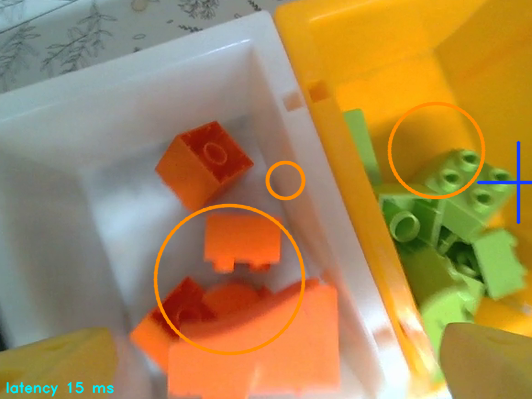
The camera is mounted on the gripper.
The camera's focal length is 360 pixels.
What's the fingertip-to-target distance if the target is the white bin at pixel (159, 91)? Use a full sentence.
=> The straight-line distance between the gripper tips and the white bin at pixel (159, 91) is 4.0 in.
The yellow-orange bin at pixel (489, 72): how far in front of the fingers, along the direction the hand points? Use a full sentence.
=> Counting only the direction the gripper points, the yellow-orange bin at pixel (489, 72) is ahead of the jaw tips by 4.9 in.
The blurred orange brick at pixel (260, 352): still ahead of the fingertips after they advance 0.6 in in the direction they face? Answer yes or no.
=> Yes.
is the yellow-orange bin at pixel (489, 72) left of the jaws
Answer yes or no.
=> No.
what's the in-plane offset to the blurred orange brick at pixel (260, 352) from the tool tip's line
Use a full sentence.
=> Getting the TCP in line with the blurred orange brick at pixel (260, 352) takes 0.2 in to the left and 1.3 in down.
